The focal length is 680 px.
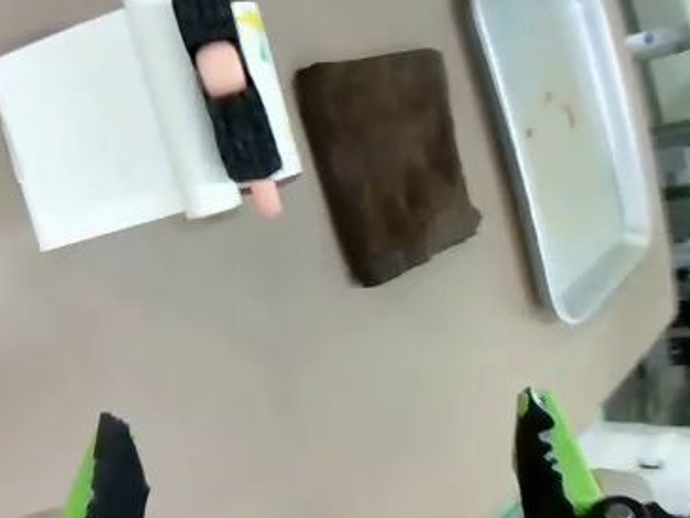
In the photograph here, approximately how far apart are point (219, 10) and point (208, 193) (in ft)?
0.298

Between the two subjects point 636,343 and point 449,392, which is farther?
point 636,343

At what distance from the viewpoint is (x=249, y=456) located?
0.411 m

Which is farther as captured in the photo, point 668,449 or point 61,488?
point 668,449

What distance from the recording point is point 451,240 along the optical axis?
0.546 metres

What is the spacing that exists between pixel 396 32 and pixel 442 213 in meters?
0.154

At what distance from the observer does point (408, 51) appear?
52.8cm

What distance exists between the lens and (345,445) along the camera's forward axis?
471mm

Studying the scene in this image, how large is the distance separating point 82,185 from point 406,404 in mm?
307

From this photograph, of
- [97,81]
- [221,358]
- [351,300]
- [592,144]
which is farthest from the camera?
[592,144]

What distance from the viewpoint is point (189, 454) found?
1.250 feet

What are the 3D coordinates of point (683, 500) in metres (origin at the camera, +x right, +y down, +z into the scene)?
(0.464, 0.324, 0.809)

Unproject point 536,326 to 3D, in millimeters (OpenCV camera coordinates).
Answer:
(193, 68, 665)

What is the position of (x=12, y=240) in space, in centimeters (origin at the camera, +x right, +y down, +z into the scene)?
(-16.7, -0.9, 31.4)

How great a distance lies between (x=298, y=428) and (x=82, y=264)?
184 millimetres

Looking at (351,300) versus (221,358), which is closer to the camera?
(221,358)

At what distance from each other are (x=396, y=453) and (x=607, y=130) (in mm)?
541

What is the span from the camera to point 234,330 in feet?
1.344

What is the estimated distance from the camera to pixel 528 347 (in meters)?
0.652

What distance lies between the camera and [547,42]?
73.2 cm

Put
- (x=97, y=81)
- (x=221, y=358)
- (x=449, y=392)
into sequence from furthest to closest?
(x=449, y=392) → (x=221, y=358) → (x=97, y=81)

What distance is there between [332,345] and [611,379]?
481 millimetres

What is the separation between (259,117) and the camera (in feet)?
0.770
